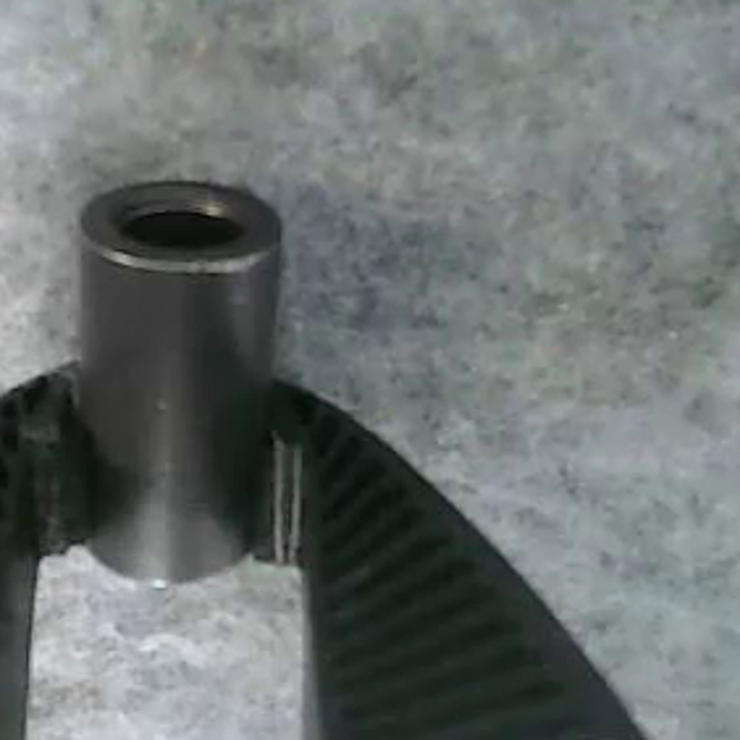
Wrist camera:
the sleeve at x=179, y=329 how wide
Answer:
0.018 m.
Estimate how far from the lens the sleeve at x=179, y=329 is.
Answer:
0.100 m.
